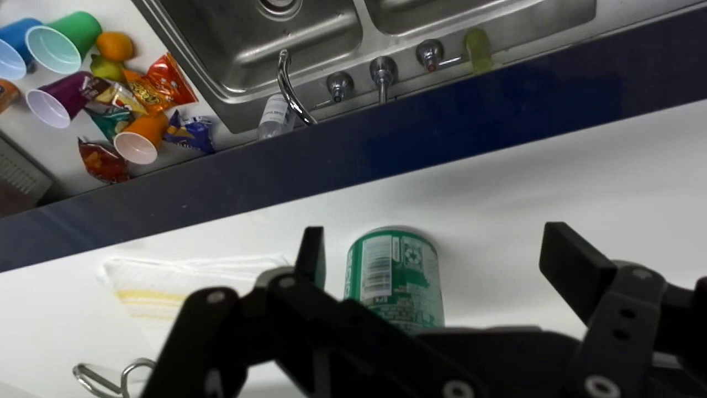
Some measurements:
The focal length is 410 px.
Estimate depth: the spot at column 655, row 311. [cm]
=> 9.4
Tell me which of the spot at column 101, row 331 and the spot at column 327, row 78 is more distant from the lens.
=> spot at column 327, row 78
Between the spot at column 165, row 61 and the spot at column 626, row 271, which is nearer the lens?
=> spot at column 626, row 271
Which sits further from the lens, the spot at column 75, row 162 or the spot at column 673, row 83?
=> spot at column 75, row 162
Estimate, in the real 3D scene, the distance from the spot at column 673, row 83 to the spot at column 165, row 61. [cm]
=> 93.3
How distant is the spot at column 626, row 271 from the spot at column 327, row 78? [cm]
=> 80.6
